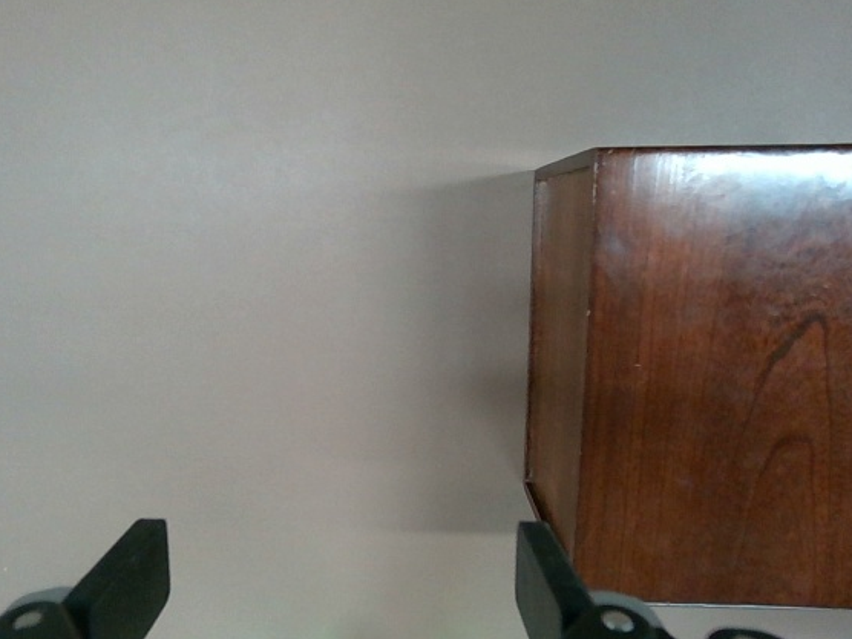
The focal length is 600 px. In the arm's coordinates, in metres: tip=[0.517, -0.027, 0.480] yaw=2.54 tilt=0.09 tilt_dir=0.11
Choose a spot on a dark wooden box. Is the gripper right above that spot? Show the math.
Dark wooden box: at (696, 397)
Spot straight below the gripper: (399, 319)
Error right in the picture ≈ 0.221 m
Error up in the picture ≈ -0.032 m
Picture right, in the arm's axes = (cos(yaw), sin(yaw)) = (cos(2.54), sin(2.54)) = (-0.824, 0.566)
Picture up, in the arm's axes = (-sin(yaw), cos(yaw)) = (-0.566, -0.824)
Move = error right × picture right + error up × picture up = 0.221 × (-0.824, 0.566) + (-0.032) × (-0.566, -0.824) = (-0.164, 0.151) m
New position = tip + move = (0.517, -0.027) + (-0.164, 0.151) = (0.353, 0.124) m
Length of the move = √((-0.164)² + 0.151²) = 0.223 m
Lined up (within 0.02 m)? 0.223 ≥ 0.02, so no
